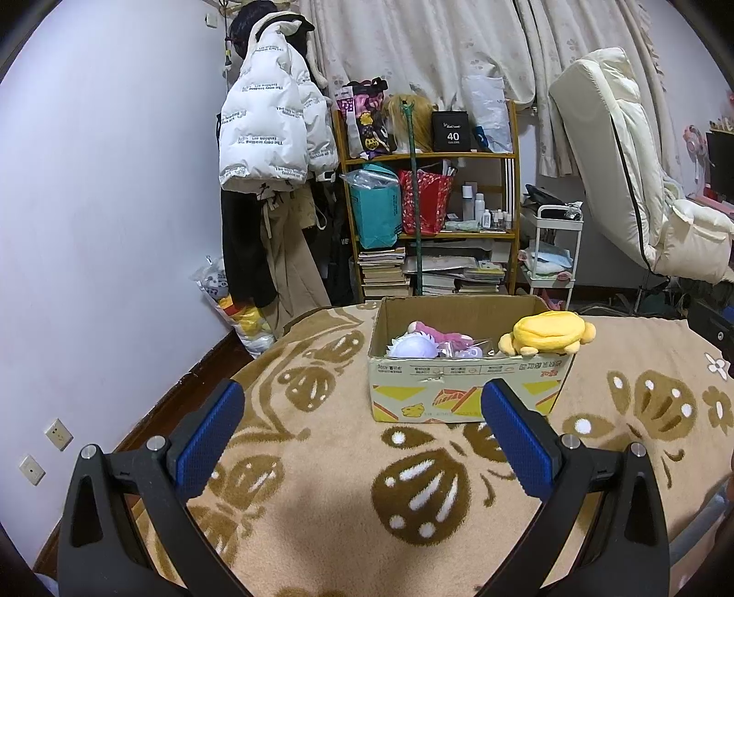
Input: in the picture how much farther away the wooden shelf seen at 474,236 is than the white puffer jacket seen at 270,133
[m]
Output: 0.348 metres
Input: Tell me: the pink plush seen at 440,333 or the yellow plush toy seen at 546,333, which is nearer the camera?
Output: The yellow plush toy
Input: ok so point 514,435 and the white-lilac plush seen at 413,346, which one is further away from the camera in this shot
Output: The white-lilac plush seen at 413,346
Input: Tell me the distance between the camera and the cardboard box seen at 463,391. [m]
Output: 0.292 metres
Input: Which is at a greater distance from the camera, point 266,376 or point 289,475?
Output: Point 266,376
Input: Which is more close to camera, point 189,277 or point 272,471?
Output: Point 272,471
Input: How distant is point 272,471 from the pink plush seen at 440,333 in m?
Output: 0.292 metres
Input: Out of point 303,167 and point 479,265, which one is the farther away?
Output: Point 479,265
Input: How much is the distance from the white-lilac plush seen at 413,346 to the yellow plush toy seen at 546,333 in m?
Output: 0.157 metres
